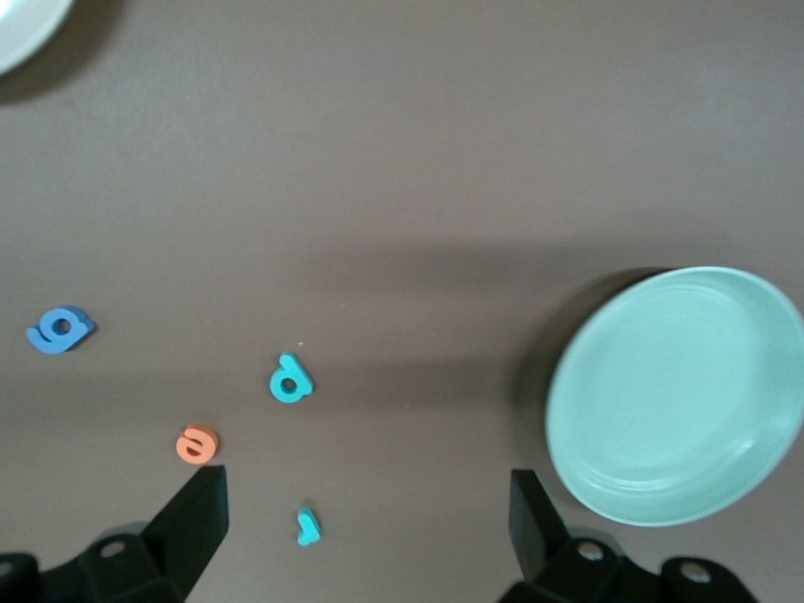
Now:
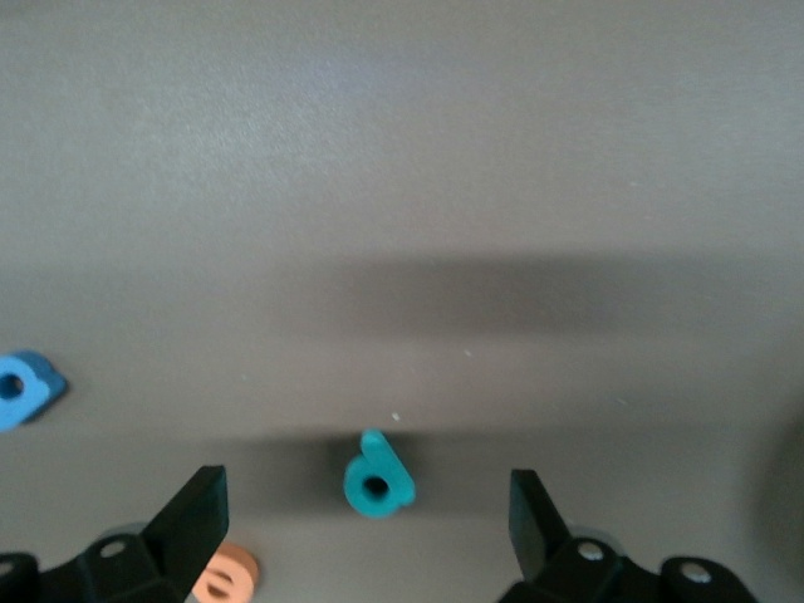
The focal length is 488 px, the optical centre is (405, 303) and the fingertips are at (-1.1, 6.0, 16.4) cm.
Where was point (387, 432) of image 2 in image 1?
[296, 353]
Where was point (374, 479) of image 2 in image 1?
[288, 380]
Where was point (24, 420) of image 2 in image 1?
[69, 347]
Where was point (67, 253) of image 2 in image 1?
[97, 242]
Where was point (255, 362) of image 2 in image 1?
[215, 311]
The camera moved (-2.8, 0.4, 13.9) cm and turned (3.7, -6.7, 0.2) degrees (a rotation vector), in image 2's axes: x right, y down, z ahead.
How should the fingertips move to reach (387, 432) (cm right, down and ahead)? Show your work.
Match in image 1: (296, 353)
Lens distortion: small
With the camera's turn undone = (296, 353) rotated by (-3.7, 6.7, -0.2) degrees = (354, 384)
Disparity in y = 384 - 432 = -48 px
Pixels from centre = 384 - 303 = 81 px
Depth = (focal length * move down - pixels from centre * move ahead) / disparity = (488 * 0.4 - 81 * 13.9) / (-48) = (195.2 - 1125.9) / (-48) = -930.7 / (-48) = 19.4 cm
Right of the camera = (x - centre x) * depth / focal length = (387 - 405) * 19.4 / 488 = -0.7 cm
Down from the camera = (y - centre y) * depth / focal length = (432 - 303) * 19.4 / 488 = 5.1 cm
From the fingertips = (right, down, depth) - fingertips = (-0.7, 5.1, 19.4) - (-1.1, 6.0, 16.4) = (0.4, -0.9, 3.0) cm
Would closing now pinch that exact spot? no
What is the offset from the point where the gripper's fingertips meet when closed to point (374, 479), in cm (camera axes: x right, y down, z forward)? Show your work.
Match in image 1: (288, 380)
Lens distortion: small
With the camera's turn undone = (288, 380) rotated by (-3.7, 6.7, -0.2) degrees = (346, 411)
Disparity in y = 411 - 479 = -68 px
Pixels from centre = 411 - 303 = 108 px
Depth = (focal length * move down - pixels from centre * move ahead) / disparity = (488 * 0.4 - 108 * 13.9) / (-68) = (195.2 - 1501.2) / (-68) = -1306 / (-68) = 19.2 cm
Right of the camera = (x - centre x) * depth / focal length = (374 - 405) * 19.2 / 488 = -1.2 cm
Down from the camera = (y - centre y) * depth / focal length = (479 - 303) * 19.2 / 488 = 6.9 cm
From the fingertips = (right, down, depth) - fingertips = (-1.2, 6.9, 19.2) - (-1.1, 6.0, 16.4) = (-0.1, 0.9, 2.8) cm
Would closing now pinch that exact spot? no
